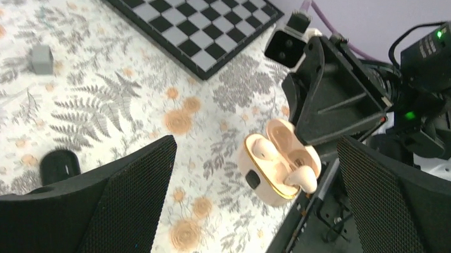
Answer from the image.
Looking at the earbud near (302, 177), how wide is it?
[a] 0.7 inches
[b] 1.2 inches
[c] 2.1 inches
a
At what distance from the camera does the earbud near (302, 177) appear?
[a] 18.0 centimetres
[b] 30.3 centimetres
a
